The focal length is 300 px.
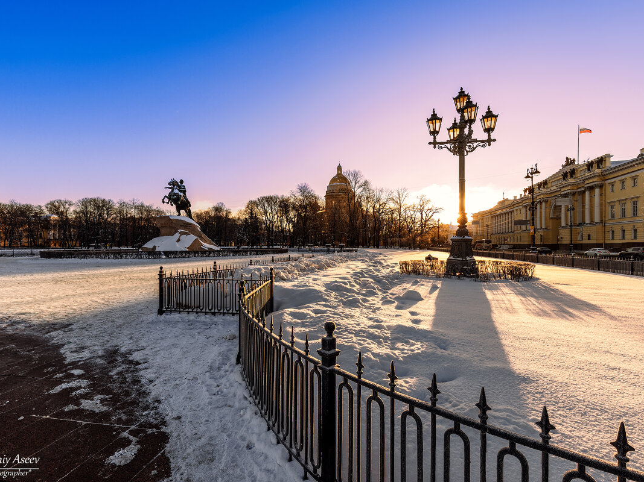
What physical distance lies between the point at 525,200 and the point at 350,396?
83.0m

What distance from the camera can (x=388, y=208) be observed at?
73046mm

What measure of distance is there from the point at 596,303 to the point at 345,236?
5435 centimetres

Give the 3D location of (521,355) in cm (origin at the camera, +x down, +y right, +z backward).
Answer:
(201, 349, -512)

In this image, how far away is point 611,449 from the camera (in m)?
2.87

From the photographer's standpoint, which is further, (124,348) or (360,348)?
(124,348)

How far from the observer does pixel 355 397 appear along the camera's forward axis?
168 inches

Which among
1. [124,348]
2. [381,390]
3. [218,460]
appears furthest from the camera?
[124,348]

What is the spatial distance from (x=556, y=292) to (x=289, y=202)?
64.0 metres

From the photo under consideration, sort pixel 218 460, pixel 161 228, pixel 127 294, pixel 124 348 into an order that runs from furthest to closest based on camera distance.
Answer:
pixel 161 228, pixel 127 294, pixel 124 348, pixel 218 460

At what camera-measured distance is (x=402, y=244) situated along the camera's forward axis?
74.8m

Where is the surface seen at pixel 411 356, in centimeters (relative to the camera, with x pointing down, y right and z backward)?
(201, 155, -511)

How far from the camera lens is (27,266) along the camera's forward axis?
26626 millimetres

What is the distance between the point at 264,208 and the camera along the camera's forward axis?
7621 centimetres

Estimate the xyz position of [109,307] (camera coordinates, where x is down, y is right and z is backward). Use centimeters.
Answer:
(221, -699, -1002)

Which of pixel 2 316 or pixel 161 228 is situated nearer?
pixel 2 316

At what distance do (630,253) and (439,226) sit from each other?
1930 inches

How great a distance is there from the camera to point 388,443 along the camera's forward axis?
3.62 metres

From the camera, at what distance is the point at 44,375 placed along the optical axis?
201 inches

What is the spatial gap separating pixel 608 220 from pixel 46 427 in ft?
217

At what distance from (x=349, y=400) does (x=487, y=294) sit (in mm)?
10417

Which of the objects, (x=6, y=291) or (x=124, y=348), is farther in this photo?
(x=6, y=291)

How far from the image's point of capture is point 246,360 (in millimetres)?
4848
